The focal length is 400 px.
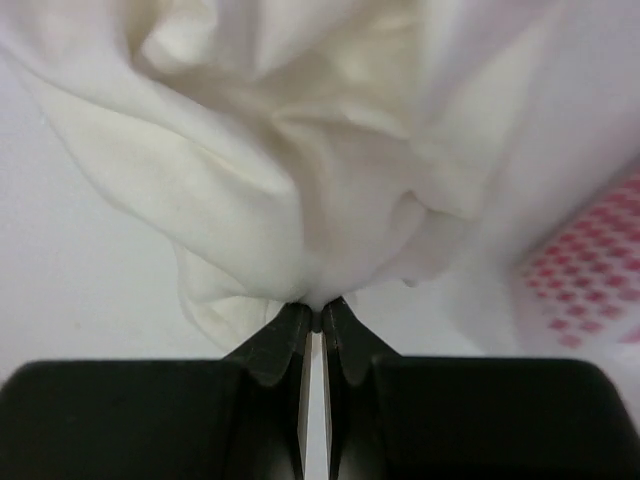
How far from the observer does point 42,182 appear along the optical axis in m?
0.222

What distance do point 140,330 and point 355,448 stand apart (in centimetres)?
28.1

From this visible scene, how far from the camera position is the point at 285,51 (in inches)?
6.85

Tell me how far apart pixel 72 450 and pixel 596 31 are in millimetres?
252

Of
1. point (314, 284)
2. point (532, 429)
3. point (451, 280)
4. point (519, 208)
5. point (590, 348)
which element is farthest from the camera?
point (451, 280)

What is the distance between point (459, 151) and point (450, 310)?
0.382 ft

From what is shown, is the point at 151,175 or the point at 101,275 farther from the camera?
the point at 101,275

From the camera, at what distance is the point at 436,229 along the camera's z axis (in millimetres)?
241

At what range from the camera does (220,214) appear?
5.85 inches

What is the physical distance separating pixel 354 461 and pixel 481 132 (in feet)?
0.700

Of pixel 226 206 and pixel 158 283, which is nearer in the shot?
pixel 226 206

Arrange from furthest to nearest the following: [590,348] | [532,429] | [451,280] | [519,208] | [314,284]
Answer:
[451,280], [519,208], [590,348], [314,284], [532,429]

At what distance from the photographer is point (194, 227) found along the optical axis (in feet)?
0.503

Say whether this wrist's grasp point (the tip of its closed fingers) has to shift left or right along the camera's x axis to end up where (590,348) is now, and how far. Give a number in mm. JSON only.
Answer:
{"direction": "right", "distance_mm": 115}

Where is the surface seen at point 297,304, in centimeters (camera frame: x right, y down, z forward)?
(-0.6, 2.0, 11.9)

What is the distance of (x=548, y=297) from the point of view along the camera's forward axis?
20.4 cm

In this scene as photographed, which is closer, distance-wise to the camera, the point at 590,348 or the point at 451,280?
the point at 590,348

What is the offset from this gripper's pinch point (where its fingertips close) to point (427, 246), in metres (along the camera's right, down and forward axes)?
(0.069, -0.016, 0.097)

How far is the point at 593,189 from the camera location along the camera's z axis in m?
0.232

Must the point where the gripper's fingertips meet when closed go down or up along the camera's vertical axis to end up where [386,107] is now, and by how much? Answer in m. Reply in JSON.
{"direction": "up", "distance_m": 0.084}

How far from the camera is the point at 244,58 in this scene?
16.6cm

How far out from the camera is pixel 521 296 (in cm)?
22.9

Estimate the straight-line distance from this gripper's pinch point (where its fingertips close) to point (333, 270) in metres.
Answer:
0.011

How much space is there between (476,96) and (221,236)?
5.96 inches

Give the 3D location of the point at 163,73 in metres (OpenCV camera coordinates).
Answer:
(-0.060, -0.065, 0.153)

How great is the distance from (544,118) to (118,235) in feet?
0.835

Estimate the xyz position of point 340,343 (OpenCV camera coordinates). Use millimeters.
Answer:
(5, 23, 88)
